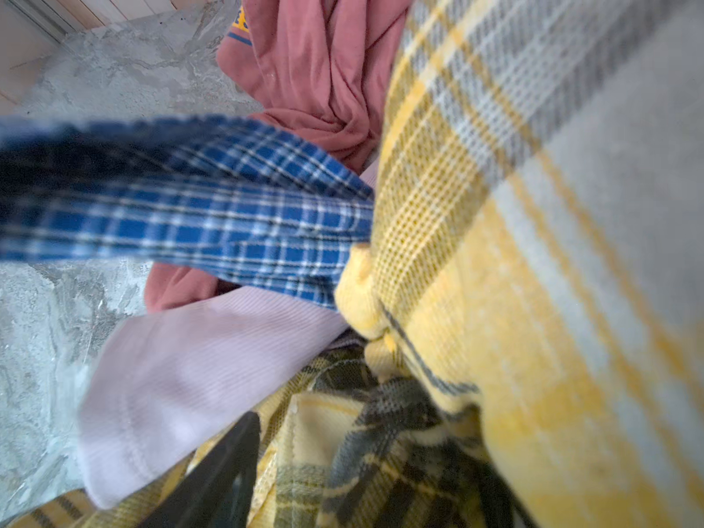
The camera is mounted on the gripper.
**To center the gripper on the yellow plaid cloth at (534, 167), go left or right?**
right

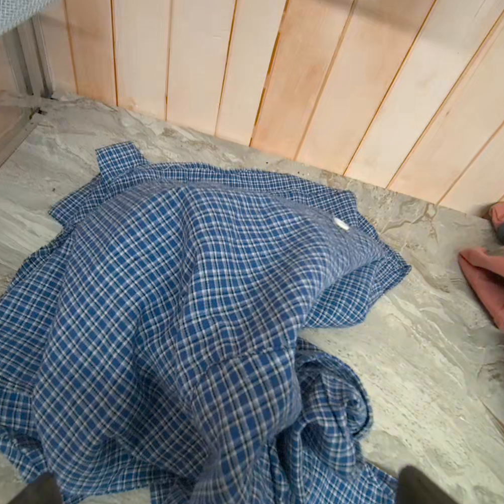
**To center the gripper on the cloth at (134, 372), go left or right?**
left

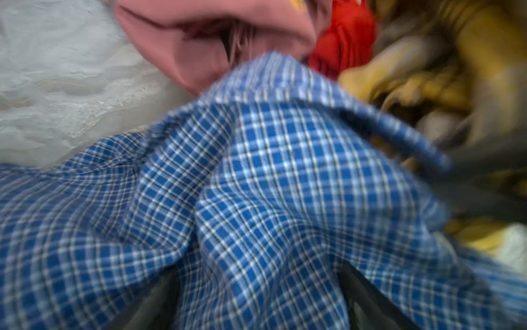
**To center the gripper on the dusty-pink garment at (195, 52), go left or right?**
left

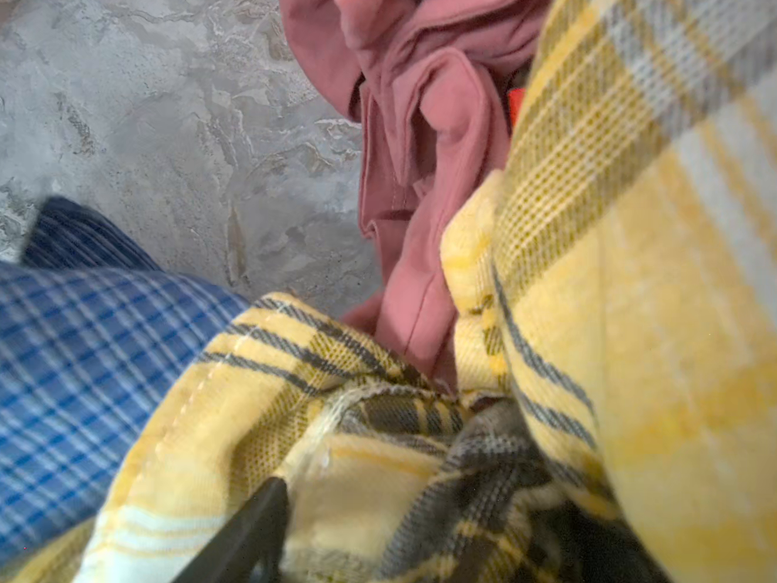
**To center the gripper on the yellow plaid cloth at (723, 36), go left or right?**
right

